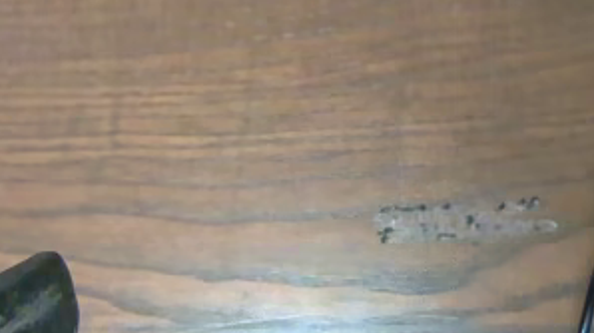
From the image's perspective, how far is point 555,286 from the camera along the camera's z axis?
27.9cm

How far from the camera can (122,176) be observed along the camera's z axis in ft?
1.094

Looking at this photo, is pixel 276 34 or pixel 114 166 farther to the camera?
pixel 114 166

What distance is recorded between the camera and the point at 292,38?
0.310 m

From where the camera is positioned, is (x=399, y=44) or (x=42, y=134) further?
(x=42, y=134)

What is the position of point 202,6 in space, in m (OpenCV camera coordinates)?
(-0.046, -0.079, 0.322)

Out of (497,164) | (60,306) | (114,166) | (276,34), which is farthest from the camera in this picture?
(114,166)

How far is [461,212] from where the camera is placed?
28.9 centimetres

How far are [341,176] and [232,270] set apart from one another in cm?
6.8

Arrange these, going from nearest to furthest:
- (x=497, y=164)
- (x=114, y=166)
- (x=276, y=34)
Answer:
(x=497, y=164)
(x=276, y=34)
(x=114, y=166)

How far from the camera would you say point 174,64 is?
326 millimetres

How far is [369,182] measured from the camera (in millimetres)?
301

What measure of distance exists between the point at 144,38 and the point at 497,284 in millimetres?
206

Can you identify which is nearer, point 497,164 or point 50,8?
point 497,164

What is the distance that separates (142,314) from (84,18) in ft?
0.487

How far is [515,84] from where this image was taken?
0.925ft

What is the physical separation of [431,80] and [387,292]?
98mm

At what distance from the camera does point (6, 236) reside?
0.350 metres

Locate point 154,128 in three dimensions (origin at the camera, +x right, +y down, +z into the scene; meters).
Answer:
(-0.068, -0.019, 0.329)

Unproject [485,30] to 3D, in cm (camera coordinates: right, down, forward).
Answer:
(8.7, -6.2, 28.5)

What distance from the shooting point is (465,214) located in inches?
11.37

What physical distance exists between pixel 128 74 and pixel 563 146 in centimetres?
21.2

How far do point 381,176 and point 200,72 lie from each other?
0.335ft
